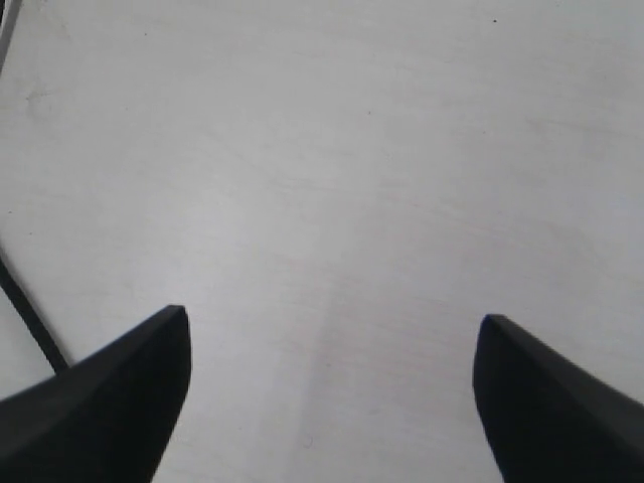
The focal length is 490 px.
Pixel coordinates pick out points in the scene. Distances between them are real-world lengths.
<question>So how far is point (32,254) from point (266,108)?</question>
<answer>15.2 centimetres.</answer>
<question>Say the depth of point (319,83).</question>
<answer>29.7 centimetres.</answer>
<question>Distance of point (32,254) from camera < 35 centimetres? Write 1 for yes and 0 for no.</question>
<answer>1</answer>
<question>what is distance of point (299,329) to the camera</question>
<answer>27.1 centimetres.</answer>
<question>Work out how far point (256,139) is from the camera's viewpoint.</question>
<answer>29.0 centimetres.</answer>
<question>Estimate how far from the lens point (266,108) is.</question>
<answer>29.3 centimetres.</answer>
